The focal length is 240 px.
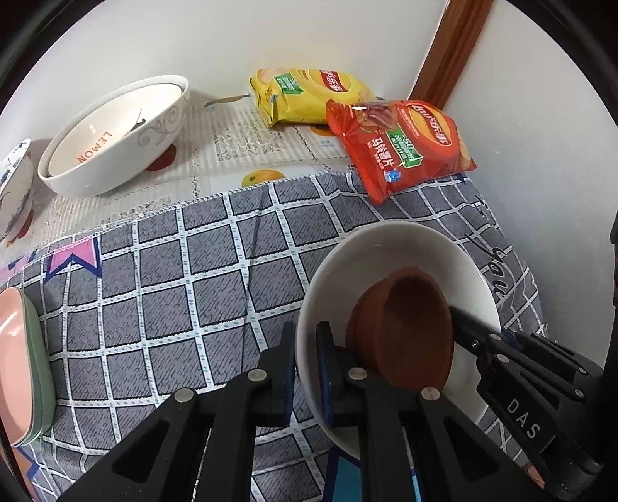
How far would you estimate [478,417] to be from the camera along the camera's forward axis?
0.083 meters

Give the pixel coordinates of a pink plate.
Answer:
[14, 367]

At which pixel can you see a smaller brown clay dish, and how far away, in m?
(405,328), 0.123 m

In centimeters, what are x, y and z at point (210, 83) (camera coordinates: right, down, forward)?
(-14.0, -27.2, 24.9)

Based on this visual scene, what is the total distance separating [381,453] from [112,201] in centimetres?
26.6

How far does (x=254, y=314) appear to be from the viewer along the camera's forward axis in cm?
15.4

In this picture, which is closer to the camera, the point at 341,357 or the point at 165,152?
the point at 341,357

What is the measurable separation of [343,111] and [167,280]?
8.67 inches

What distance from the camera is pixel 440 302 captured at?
0.394ft

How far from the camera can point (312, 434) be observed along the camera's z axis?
0.124 m

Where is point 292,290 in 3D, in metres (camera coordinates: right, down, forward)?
(-0.009, 0.015, 0.166)

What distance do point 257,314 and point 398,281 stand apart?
0.093m

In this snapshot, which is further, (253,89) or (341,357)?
(253,89)

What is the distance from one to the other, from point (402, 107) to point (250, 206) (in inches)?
7.72

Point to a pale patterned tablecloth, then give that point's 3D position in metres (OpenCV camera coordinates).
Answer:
[231, 134], at (-0.085, -0.153, 0.232)

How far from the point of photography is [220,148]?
22.1 centimetres

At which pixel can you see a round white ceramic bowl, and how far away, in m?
(389, 247), 0.126 m

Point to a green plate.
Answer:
[42, 367]

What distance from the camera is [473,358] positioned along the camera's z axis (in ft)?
0.374

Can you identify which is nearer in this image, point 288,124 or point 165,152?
point 165,152

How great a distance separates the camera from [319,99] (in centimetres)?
22.4

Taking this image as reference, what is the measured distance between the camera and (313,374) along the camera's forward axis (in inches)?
3.54
